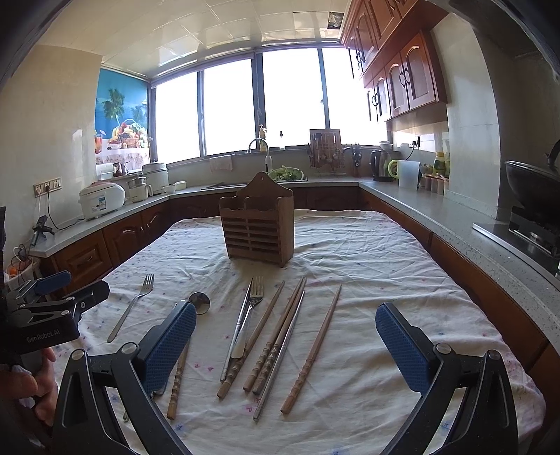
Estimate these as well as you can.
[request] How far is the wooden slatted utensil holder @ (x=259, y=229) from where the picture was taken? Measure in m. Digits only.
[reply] 0.426
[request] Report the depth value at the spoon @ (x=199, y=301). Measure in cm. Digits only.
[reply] 30.4
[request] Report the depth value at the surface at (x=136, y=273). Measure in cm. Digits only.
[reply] 42.4
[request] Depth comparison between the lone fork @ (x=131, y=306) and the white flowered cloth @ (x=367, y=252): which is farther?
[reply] white flowered cloth
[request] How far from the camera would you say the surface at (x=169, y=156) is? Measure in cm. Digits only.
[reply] 213.0
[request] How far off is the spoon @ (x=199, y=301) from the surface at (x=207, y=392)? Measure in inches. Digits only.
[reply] 6.1
